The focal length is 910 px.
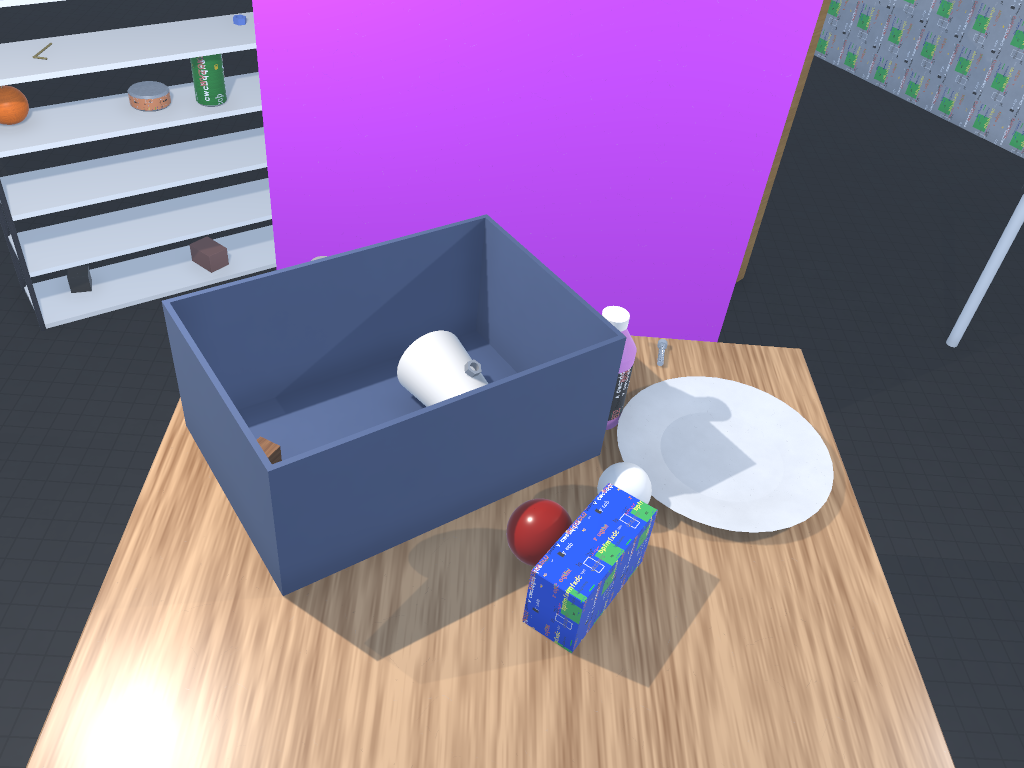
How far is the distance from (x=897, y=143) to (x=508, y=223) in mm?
2298

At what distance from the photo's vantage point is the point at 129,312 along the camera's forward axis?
2133 millimetres

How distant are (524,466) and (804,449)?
1.111ft

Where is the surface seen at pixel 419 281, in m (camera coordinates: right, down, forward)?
(-0.108, -0.120, 1.066)

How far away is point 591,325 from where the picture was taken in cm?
95.3

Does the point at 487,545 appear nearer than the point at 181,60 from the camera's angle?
Yes

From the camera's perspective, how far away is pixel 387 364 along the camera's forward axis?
110.8 cm

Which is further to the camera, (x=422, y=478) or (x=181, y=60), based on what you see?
(x=181, y=60)

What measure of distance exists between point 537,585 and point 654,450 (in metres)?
0.28

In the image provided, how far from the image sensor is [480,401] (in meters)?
0.84

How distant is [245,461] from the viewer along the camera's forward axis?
0.80 meters

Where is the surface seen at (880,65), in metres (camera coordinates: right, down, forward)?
(1.450, -1.254, 3.587)

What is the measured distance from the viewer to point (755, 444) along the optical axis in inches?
41.77

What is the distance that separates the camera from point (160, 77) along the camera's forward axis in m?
3.08

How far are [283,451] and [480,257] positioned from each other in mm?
328

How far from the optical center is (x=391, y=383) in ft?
3.55
